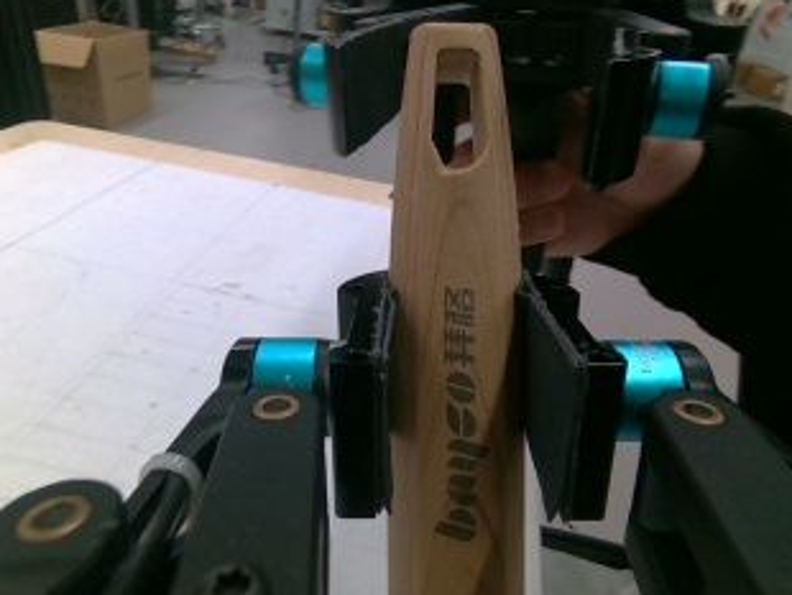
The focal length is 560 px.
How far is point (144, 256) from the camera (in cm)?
40.3
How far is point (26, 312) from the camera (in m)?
0.333
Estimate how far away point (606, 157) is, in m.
0.132
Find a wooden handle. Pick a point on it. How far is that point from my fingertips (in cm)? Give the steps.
Where the fingertips would meet: at (446, 329), depth ≈ 11.4 cm
Wooden handle: at (456, 412), depth ≈ 8.0 cm
Forward = object depth - fingertip depth = 8.0 - 11.4 = -3.4 cm
Right of the fingertips ≈ -0.1 cm
Down from the fingertips ≈ 1.0 cm
Total distance = √(forward² + right² + down²) = √((-3.4)² + (-0.1)² + 1.0²) = 3.5 cm
